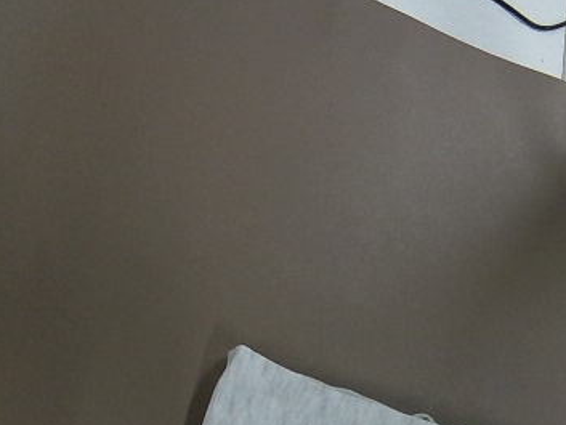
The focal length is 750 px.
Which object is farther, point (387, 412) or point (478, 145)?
point (478, 145)

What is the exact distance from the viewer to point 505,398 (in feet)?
1.02

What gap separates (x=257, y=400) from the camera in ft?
0.88

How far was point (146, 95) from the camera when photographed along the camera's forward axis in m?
0.31

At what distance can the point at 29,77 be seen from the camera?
0.30m

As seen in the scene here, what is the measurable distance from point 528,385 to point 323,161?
0.438 feet

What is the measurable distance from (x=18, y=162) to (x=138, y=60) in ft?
0.23

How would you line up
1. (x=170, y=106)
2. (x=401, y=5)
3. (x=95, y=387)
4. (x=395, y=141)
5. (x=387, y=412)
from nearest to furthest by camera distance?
(x=95, y=387), (x=387, y=412), (x=170, y=106), (x=395, y=141), (x=401, y=5)

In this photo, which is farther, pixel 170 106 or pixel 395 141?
pixel 395 141

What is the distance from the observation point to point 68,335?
263 mm

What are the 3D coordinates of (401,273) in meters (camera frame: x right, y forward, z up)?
(0.051, 0.318, -0.026)

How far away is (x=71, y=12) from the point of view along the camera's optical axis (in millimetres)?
318

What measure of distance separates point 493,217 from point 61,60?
0.658 ft

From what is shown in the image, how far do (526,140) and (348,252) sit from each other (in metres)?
0.12

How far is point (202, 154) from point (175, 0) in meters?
0.07

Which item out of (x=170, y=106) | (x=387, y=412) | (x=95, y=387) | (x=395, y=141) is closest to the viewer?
(x=95, y=387)

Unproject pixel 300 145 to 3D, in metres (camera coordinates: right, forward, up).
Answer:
(0.008, 0.329, 0.029)

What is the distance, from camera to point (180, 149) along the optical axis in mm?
308

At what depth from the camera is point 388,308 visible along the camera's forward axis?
31.0cm

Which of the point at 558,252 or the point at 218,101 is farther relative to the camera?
the point at 558,252

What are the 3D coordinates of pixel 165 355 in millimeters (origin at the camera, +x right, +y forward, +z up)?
(-43, 271, -52)

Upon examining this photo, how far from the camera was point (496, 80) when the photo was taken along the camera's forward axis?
0.39 metres

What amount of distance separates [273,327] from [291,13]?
15.3 centimetres
